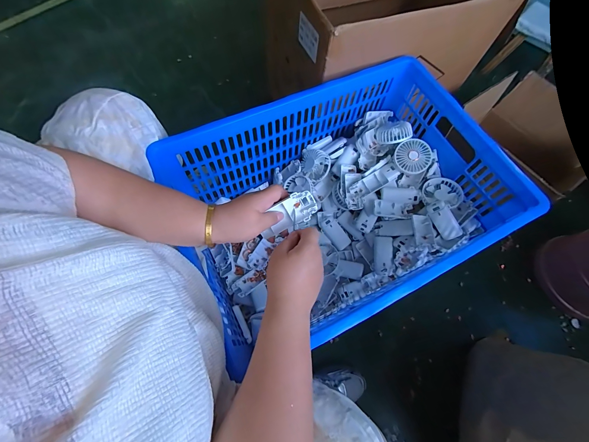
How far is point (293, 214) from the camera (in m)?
0.418
